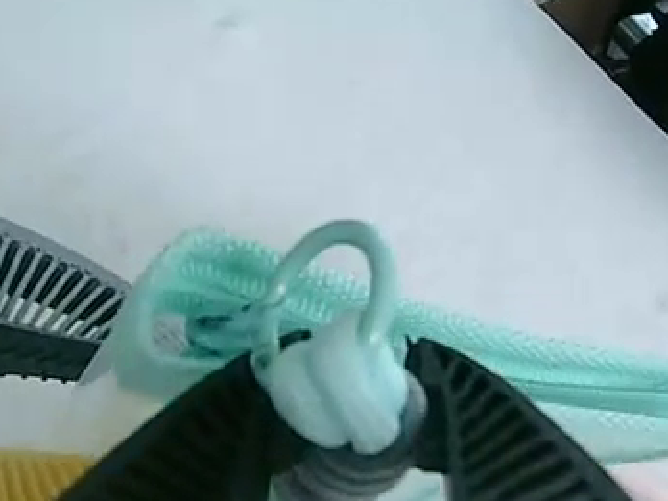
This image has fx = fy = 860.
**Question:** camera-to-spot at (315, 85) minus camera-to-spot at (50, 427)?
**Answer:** 0.132 m

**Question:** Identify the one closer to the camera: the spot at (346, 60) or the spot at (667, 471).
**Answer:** The spot at (667, 471)

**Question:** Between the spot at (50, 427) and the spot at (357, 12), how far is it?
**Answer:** 0.293 m

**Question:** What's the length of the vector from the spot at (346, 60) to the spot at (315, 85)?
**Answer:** 0.029 m

